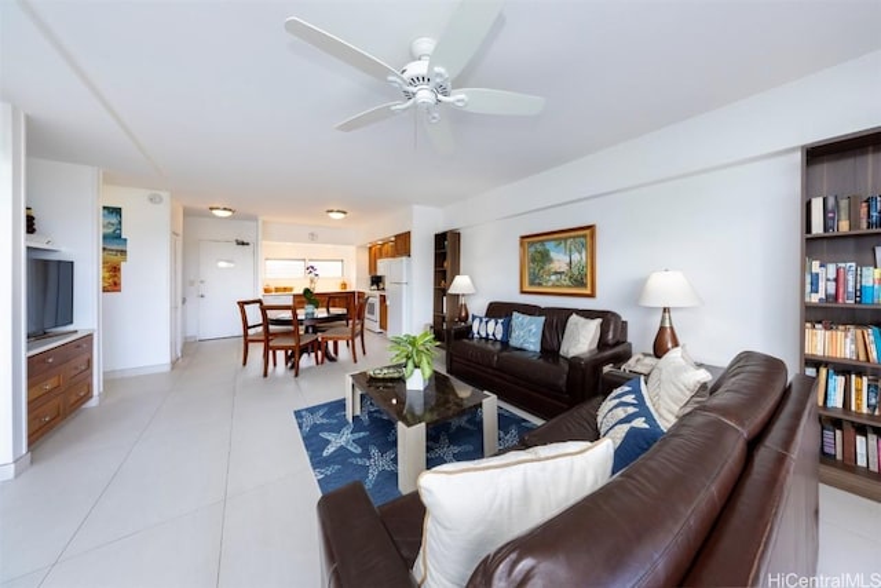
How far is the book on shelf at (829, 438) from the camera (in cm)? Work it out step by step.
Edge pixels: (828, 422), (828, 456)
True span ~ 20.2 cm
Span in the image = 456 - 422 = 34 px
Focal length ~ 320 px
Depth = focal length * true span / span in the image = 320 * 20.2 / 34 = 190.1 cm
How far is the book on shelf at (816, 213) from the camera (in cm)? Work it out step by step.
Edge pixels: (815, 196), (816, 234)
True span ~ 22.2 cm
Span in the image = sqrt((816 - 815)**2 + (234 - 196)**2) = 38 px
Depth = focal length * true span / span in the image = 320 * 22.2 / 38 = 186.9 cm
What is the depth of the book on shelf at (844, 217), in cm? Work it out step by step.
Edge pixels: (843, 197), (843, 232)
True span ~ 20.1 cm
Span in the image = 232 - 197 = 35 px
Depth = focal length * true span / span in the image = 320 * 20.1 / 35 = 183.8 cm
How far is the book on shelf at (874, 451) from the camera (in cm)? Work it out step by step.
Edge pixels: (873, 431), (873, 472)
True span ~ 23.0 cm
Span in the image = 472 - 431 = 41 px
Depth = focal length * true span / span in the image = 320 * 23.0 / 41 = 179.5 cm
